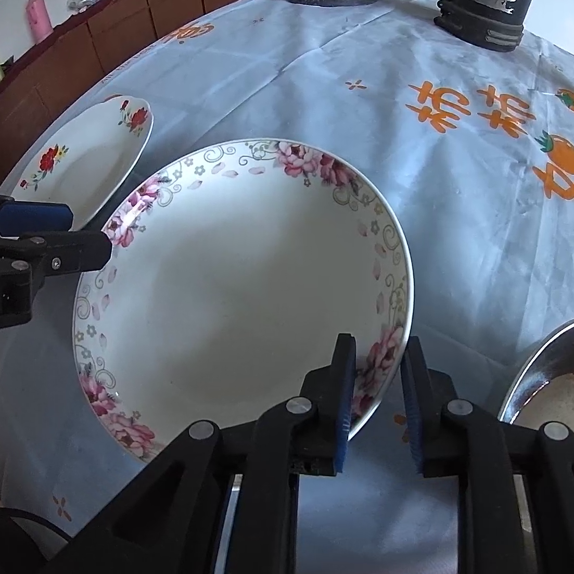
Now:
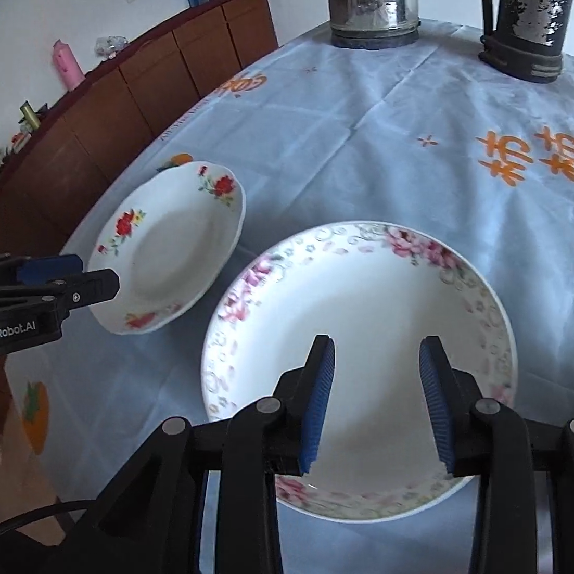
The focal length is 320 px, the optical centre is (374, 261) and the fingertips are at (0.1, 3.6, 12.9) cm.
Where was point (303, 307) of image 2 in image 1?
[188, 233]
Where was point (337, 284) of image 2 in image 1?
[224, 209]
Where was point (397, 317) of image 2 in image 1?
[281, 240]
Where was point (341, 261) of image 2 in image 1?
[230, 184]
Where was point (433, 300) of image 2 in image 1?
[322, 221]
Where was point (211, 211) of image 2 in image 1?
[125, 143]
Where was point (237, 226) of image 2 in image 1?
[138, 153]
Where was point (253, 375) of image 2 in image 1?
[129, 306]
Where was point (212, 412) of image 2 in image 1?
[78, 341]
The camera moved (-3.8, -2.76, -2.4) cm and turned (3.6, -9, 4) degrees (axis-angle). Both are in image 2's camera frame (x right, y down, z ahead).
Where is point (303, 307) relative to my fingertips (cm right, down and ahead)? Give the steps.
In image 1: (188, 233)
Lens distortion: too large to triangulate
Estimated depth: about 20.8 cm
Right of the camera = (x - centre x) * depth / focal length = (303 - 374) * 20.8 / 320 = -4.6 cm
Down from the camera = (y - centre y) * depth / focal length = (307 - 261) * 20.8 / 320 = 3.0 cm
Offset = (right, down, depth) - fingertips = (-4.6, 3.0, 20.8) - (0.1, 3.6, 12.9) = (-4.7, -0.6, 7.9) cm
Is that point where the fingertips would close? no
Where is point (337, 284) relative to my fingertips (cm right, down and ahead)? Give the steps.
In image 1: (224, 209)
Lens distortion: too large to triangulate
Estimated depth: about 21.3 cm
Right of the camera = (x - centre x) * depth / focal length = (337 - 374) * 21.3 / 320 = -2.5 cm
Down from the camera = (y - centre y) * depth / focal length = (284 - 261) * 21.3 / 320 = 1.5 cm
Offset = (right, down, depth) - fingertips = (-2.5, 1.5, 21.3) - (0.1, 3.6, 12.9) = (-2.6, -2.1, 8.4) cm
Is that point where the fingertips would close? no
